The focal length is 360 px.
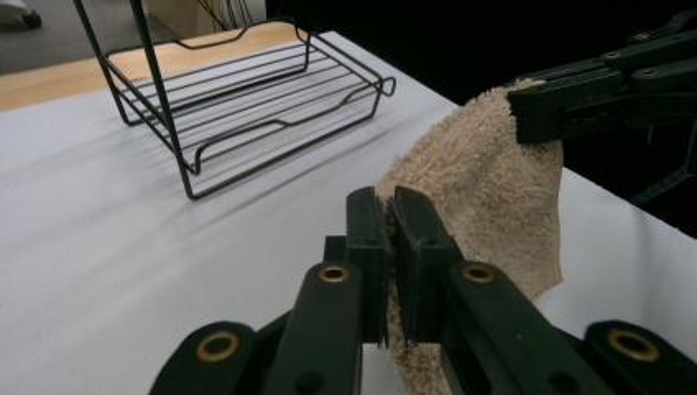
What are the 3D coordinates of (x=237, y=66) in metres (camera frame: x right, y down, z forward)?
(-0.124, -0.146, 0.395)

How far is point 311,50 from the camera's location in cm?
44.7

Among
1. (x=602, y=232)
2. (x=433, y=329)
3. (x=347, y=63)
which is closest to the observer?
(x=433, y=329)

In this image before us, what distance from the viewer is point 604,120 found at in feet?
0.462

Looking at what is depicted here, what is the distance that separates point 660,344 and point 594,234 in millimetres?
305

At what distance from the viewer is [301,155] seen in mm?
310

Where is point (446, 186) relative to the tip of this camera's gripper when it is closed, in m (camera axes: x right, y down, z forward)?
(0.027, -0.012, 0.019)

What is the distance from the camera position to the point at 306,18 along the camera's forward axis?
129.9 cm

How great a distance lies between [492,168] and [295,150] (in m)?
0.191

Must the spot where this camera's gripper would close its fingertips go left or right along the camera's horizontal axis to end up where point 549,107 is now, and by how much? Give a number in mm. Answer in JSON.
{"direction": "right", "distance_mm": 71}

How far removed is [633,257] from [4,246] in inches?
17.45

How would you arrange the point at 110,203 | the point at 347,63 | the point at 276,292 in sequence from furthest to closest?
the point at 347,63 → the point at 110,203 → the point at 276,292

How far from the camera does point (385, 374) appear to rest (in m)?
0.197

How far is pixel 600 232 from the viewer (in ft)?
0.986

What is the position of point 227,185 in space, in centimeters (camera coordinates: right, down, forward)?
(-9.2, -1.0, 27.1)

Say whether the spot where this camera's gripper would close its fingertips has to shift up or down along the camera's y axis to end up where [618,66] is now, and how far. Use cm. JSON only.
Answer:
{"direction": "up", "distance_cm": 6.4}

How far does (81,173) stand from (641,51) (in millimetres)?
340

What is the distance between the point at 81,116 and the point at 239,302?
0.733ft

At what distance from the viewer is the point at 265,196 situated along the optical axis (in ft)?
0.889

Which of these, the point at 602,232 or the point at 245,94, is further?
the point at 245,94

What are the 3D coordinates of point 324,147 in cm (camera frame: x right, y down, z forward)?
(-2.2, -4.6, 32.3)

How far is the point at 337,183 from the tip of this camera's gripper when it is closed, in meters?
0.182

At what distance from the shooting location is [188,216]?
0.248m

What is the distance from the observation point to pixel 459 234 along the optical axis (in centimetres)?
15.2

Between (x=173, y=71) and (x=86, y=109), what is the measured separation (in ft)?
0.382

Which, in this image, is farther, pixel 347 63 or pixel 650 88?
pixel 347 63

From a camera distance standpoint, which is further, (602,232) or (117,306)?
(602,232)
